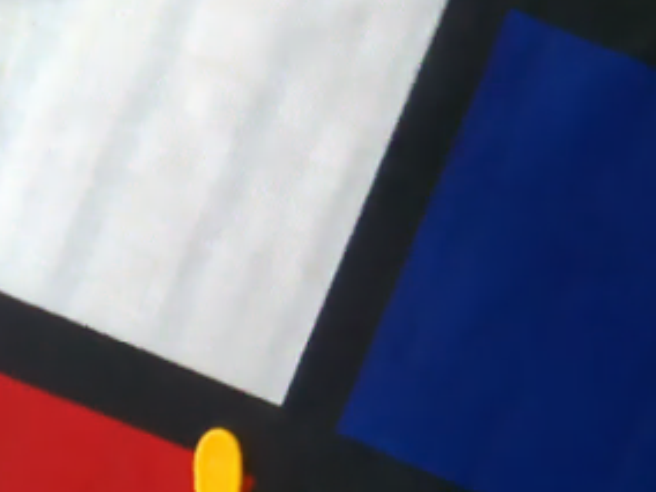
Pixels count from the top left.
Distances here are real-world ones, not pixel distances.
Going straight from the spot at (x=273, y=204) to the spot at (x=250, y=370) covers 5.9cm.
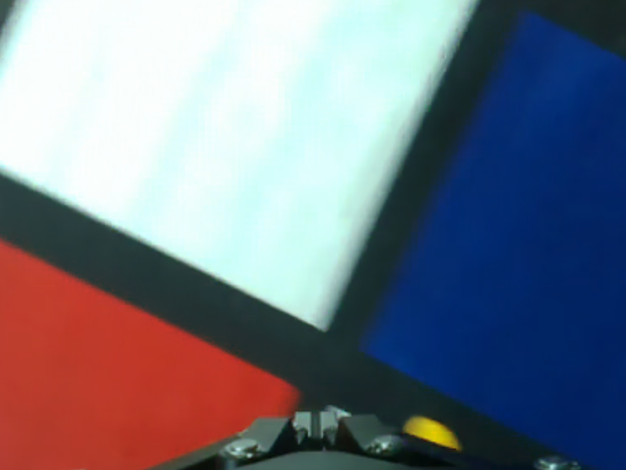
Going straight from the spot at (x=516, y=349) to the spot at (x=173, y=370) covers 14.5cm.
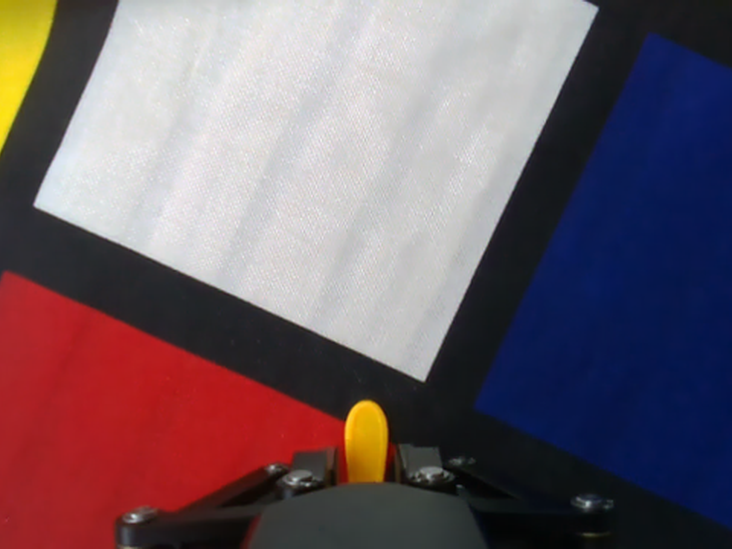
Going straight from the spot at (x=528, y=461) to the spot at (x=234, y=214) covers 14.9cm.
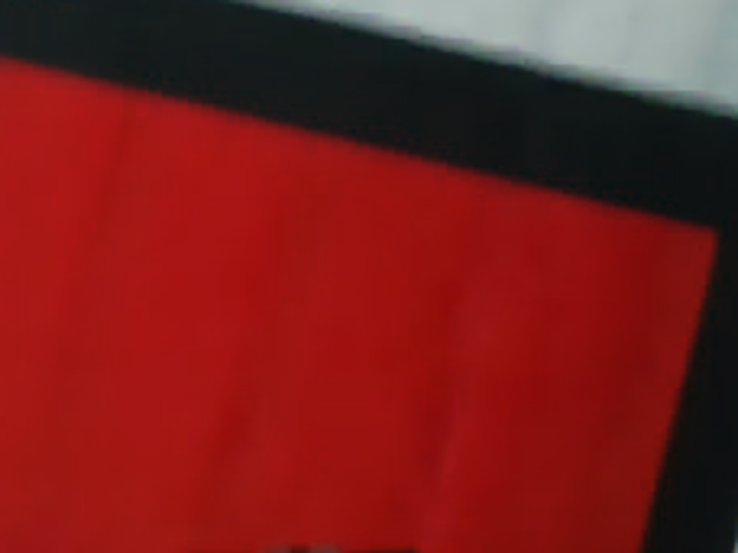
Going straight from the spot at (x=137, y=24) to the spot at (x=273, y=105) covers 3.5cm.
